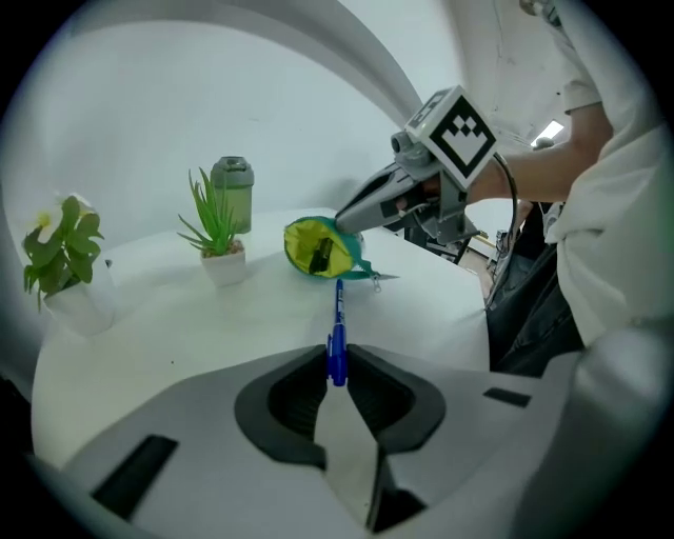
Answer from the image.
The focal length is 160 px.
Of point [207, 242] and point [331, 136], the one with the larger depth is point [331, 136].
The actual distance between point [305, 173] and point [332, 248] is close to 53.2 centimeters.
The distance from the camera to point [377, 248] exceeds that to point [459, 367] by 23.5 centimeters.
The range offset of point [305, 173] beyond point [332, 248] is 37.2 centimeters.
